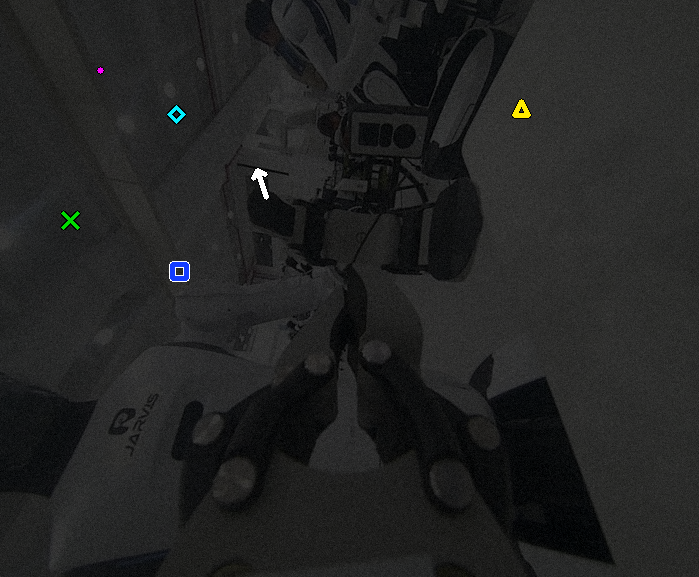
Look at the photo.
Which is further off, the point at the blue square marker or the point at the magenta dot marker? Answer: the point at the blue square marker
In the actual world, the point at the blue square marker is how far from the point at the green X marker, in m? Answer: about 1.55 m
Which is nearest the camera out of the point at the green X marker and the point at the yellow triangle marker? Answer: the point at the yellow triangle marker
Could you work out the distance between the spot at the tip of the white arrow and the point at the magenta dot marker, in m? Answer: about 2.88 m
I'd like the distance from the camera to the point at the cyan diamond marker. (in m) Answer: about 4.50 m
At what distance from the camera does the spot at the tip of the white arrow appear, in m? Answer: about 5.95 m
